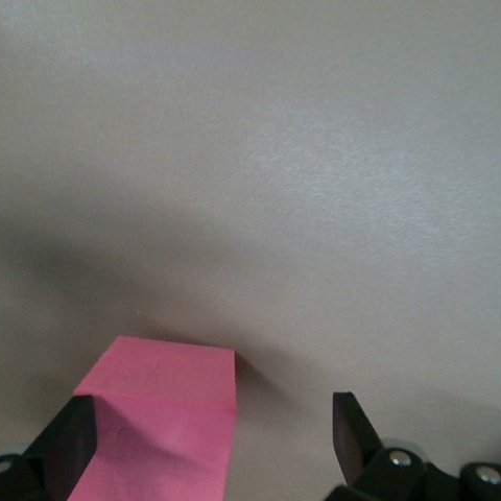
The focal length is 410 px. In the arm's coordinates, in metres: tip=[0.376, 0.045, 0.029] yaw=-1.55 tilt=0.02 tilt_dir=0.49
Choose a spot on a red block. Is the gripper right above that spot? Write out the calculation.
Red block: pixel (161, 428)
Going straight down, the gripper lands at: (214, 399)
Offset right in the image ≈ -0.017 m
Offset up in the image ≈ -0.001 m
Image right, in the arm's axes = (cos(yaw), sin(yaw)) = (cos(-1.55), sin(-1.55)) = (0.021, -1.000)
Image up, in the arm's axes = (-sin(yaw), cos(yaw)) = (1.000, 0.021)
Move = offset right × image right + offset up × image up = -0.017 × (0.021, -1.000) + (-0.001) × (1.000, 0.021) = (-0.001, 0.017) m
Target = tip + move = (0.376, 0.045) + (-0.001, 0.017) = (0.375, 0.062) m
Length of the move = √((-0.001)² + 0.017²) = 0.017 m
Lined up (within 0.02 m)? 0.017 < 0.02, so yes
